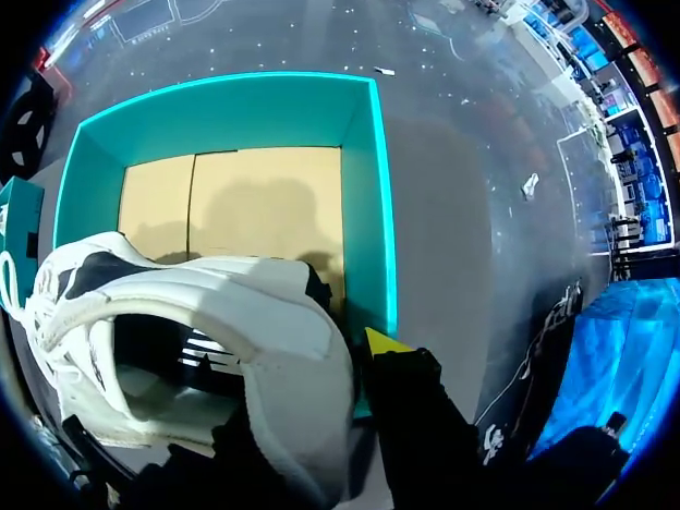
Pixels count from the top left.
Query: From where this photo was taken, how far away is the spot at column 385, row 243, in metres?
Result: 0.169 m
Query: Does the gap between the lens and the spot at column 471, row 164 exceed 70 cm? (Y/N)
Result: N
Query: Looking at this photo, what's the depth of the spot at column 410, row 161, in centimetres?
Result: 33.1 cm
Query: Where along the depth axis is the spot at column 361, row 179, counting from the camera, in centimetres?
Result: 21.7 cm
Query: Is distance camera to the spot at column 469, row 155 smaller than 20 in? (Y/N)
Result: Y
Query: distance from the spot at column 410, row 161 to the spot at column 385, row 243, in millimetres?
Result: 226 mm
